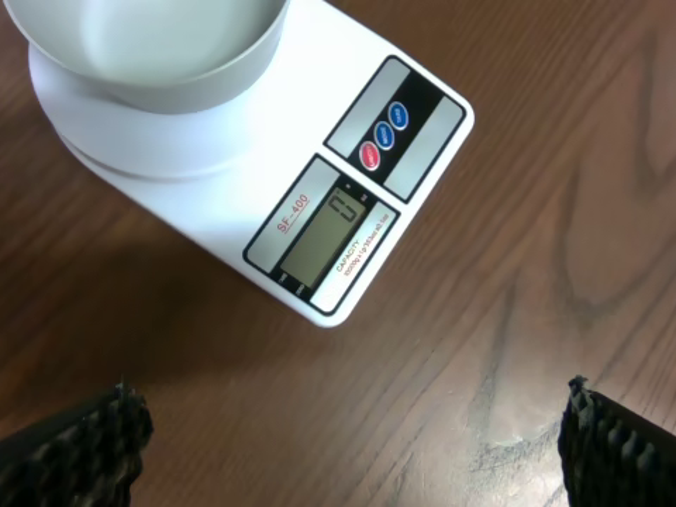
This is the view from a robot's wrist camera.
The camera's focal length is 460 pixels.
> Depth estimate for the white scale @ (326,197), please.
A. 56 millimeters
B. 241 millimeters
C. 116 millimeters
B. 241 millimeters
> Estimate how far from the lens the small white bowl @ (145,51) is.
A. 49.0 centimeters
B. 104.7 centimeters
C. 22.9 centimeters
C. 22.9 centimeters
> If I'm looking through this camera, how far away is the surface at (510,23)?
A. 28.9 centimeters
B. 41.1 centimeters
A. 28.9 centimeters
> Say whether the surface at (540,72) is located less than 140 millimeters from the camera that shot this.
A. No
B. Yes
A. No
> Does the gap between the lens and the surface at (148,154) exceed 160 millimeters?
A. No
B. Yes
B. Yes
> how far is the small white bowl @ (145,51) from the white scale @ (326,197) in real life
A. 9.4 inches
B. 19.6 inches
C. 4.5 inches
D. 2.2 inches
C. 4.5 inches
